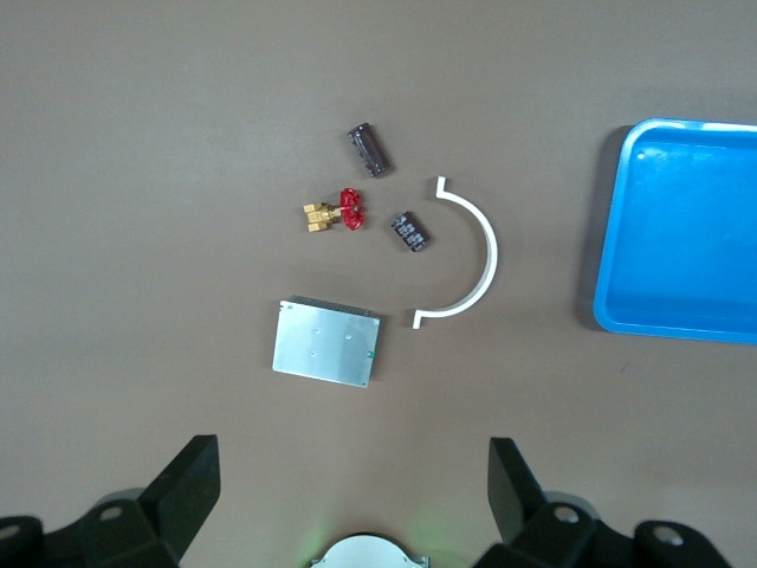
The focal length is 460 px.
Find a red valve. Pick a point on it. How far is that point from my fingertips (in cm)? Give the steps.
Where the fingertips would meet: pixel (353, 462), depth ≈ 16.4 cm
Red valve: pixel (350, 201), depth ≈ 56.2 cm
Forward = object depth - fingertip depth = 56.2 - 16.4 = 39.8 cm
Right of the fingertips ≈ -2.8 cm
Down from the fingertips ≈ -16.9 cm
Total distance = √(forward² + right² + down²) = √(39.8² + (-2.8)² + (-16.9)²) = 43.3 cm
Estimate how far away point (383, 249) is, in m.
0.609
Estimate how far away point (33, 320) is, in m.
0.650
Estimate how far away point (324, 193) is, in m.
0.597
